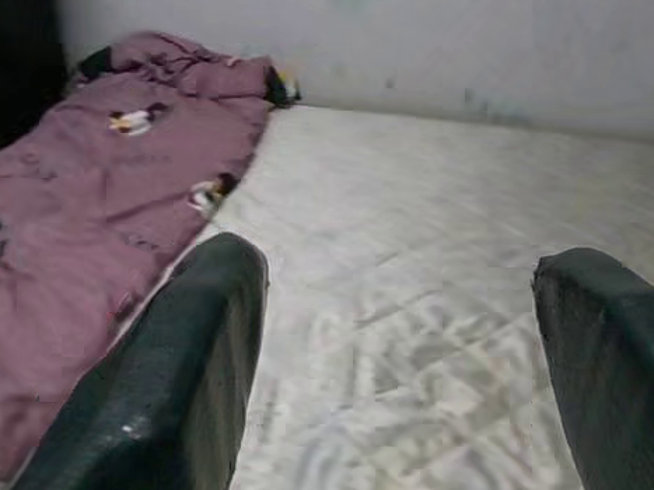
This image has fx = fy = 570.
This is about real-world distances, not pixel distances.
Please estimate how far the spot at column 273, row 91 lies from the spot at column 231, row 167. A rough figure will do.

about 14 in

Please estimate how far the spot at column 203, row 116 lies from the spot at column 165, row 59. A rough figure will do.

about 9 in

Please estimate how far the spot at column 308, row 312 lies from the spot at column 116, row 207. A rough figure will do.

about 14 in

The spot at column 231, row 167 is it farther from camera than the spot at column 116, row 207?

yes

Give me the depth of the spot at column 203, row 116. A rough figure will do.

about 45 in

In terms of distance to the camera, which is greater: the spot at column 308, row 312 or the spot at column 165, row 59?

the spot at column 165, row 59

